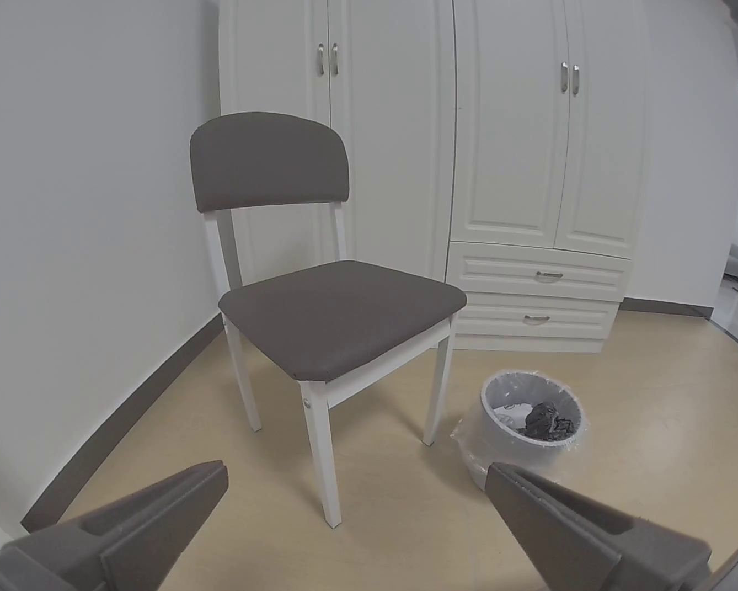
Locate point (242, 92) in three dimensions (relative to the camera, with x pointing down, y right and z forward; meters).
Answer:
(-0.713, -0.421, 0.830)

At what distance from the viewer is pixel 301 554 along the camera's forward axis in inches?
16.63

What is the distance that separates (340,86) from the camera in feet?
2.68

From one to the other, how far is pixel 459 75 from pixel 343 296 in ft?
2.71

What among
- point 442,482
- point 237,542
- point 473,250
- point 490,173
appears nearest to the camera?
point 237,542

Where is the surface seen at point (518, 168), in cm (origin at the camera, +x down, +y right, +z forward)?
(-43.5, 50.0, 87.1)

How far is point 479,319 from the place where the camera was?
3.586 ft

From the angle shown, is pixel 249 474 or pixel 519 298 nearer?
pixel 249 474

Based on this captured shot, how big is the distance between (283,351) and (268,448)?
498 millimetres

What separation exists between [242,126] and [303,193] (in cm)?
20.1

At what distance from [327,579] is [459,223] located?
1.05 metres

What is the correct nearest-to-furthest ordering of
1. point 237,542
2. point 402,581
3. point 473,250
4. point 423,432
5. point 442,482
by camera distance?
point 402,581, point 237,542, point 442,482, point 423,432, point 473,250

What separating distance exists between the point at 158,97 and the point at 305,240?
79.0 centimetres

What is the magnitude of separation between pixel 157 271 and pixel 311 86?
0.82m

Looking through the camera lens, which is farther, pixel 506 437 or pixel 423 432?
pixel 423 432

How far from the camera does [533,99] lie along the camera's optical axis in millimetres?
774

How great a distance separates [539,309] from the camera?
1.05 metres

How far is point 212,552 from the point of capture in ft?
1.30

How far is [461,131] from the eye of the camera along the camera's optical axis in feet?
2.77

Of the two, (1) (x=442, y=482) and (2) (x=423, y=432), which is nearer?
(1) (x=442, y=482)

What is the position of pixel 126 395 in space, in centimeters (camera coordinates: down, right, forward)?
(30.1, -77.0, 68.6)

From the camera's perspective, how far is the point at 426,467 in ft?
2.09

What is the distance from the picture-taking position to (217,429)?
723 mm
